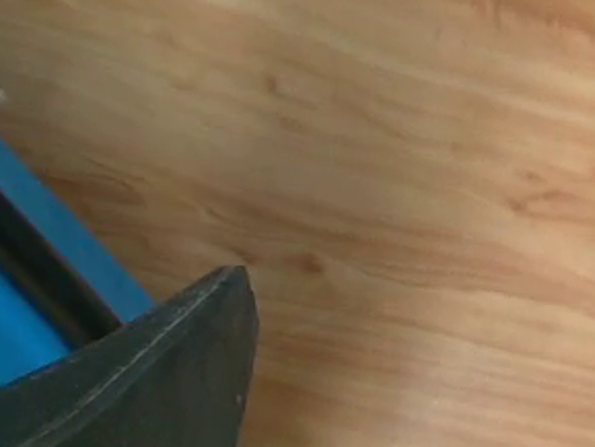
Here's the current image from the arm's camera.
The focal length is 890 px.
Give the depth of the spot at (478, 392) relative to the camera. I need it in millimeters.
~398 millimeters
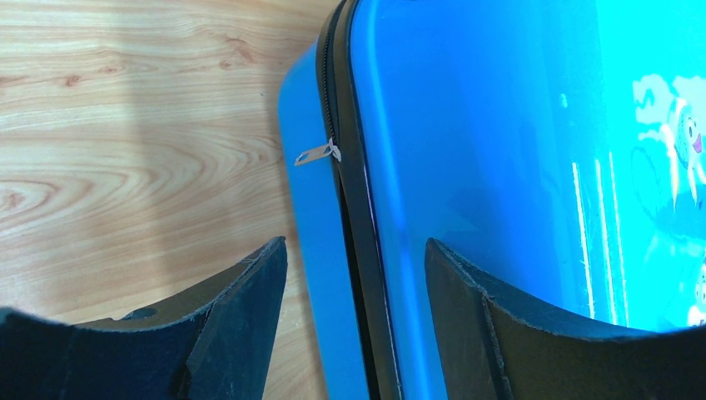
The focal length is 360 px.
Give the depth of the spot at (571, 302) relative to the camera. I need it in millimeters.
~126 millimeters
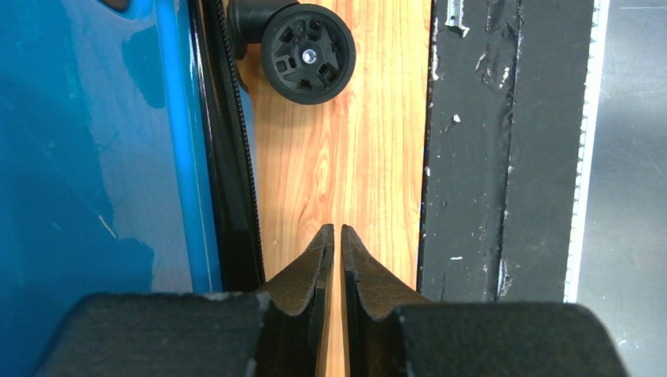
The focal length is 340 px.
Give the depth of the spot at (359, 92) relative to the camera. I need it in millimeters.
~243 millimeters
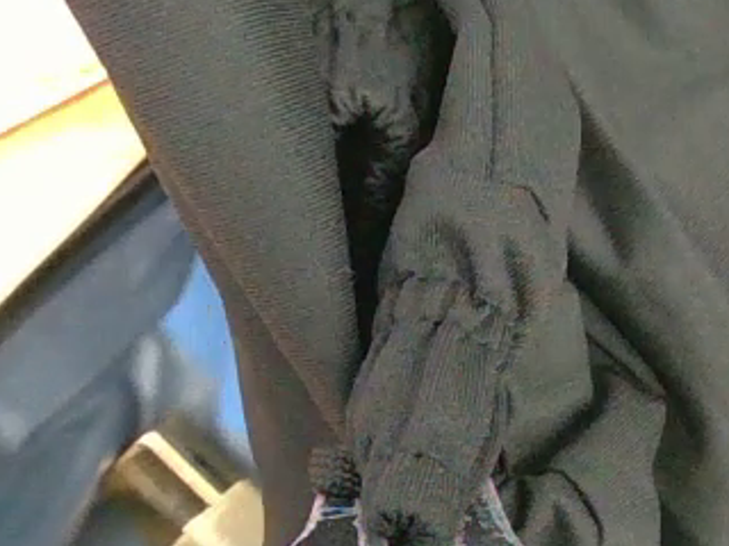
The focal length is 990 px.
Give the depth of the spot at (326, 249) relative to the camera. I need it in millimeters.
~126 millimeters
